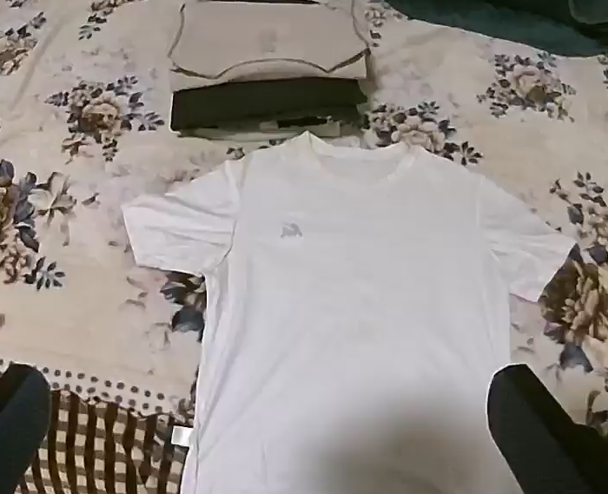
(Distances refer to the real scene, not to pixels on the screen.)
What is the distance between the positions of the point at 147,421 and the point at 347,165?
49.6cm

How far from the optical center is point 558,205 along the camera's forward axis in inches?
34.07

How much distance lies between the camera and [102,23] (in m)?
1.027

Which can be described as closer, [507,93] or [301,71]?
[301,71]

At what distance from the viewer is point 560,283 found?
0.796 m

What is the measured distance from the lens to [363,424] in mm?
686

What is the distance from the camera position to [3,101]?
921 millimetres

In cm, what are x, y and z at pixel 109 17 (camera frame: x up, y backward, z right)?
(49.6, -103.3, -42.0)

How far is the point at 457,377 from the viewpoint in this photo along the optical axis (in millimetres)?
716

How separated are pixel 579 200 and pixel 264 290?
1.912ft

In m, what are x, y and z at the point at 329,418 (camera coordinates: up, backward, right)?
(-0.228, -0.686, 0.036)

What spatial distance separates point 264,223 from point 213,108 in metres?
0.214

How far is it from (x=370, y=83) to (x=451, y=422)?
0.618m

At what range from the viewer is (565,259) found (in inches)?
31.33

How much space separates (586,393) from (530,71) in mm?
658

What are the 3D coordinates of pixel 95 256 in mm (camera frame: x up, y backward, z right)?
(-17, -784, -321)

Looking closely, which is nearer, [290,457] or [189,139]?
[290,457]

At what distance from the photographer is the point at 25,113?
0.906m

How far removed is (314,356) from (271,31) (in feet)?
1.653

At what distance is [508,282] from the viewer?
786mm

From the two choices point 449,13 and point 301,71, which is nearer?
point 301,71
